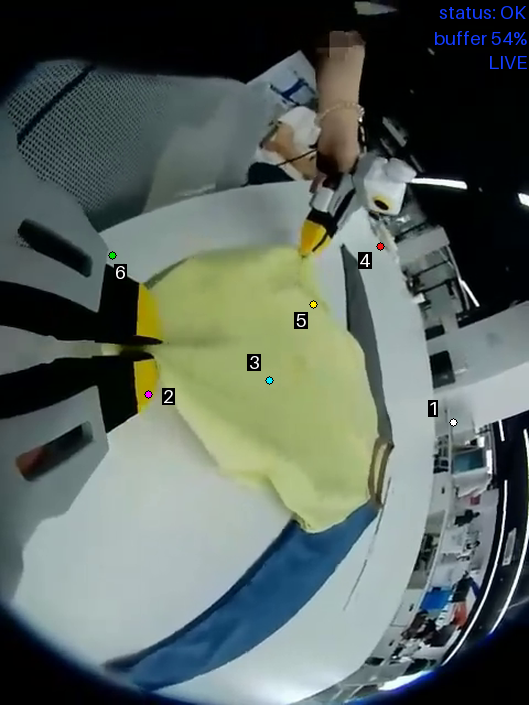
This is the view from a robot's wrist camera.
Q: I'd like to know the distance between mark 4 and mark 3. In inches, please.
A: 50.4
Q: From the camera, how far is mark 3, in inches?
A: 7.8
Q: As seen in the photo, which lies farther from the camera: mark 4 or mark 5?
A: mark 4
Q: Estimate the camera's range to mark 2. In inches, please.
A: 3.6
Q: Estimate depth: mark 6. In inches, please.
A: 5.9
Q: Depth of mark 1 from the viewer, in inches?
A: 71.0
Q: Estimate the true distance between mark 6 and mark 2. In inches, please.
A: 5.2
